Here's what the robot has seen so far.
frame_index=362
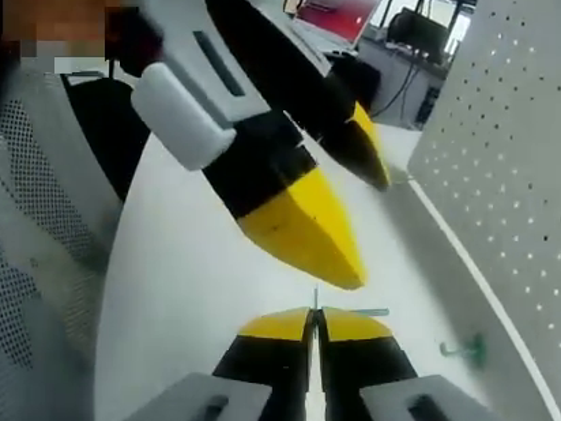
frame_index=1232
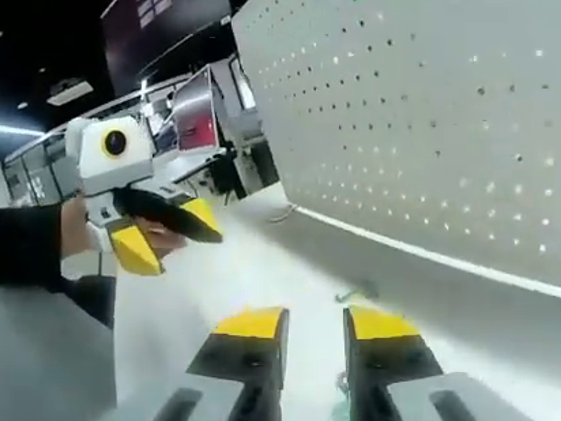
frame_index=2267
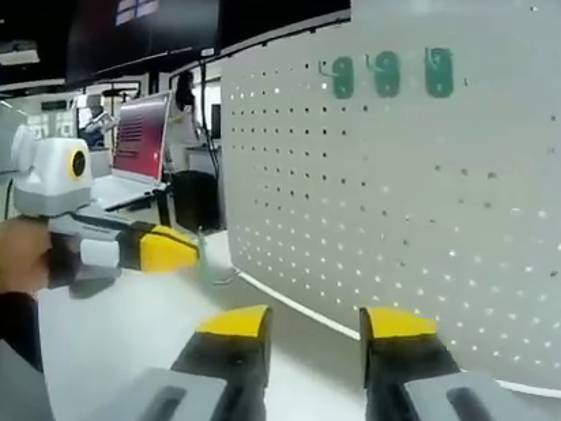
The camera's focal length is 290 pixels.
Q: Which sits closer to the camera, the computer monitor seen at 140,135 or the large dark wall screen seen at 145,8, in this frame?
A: large dark wall screen
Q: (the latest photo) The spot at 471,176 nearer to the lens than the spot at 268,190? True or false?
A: True.
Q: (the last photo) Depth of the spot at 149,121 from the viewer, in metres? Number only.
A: 0.722
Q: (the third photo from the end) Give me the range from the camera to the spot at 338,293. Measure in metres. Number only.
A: 0.243
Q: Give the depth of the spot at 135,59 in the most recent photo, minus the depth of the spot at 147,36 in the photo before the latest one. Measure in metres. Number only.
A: -0.090
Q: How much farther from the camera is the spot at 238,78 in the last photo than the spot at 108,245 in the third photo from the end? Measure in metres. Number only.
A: 0.169
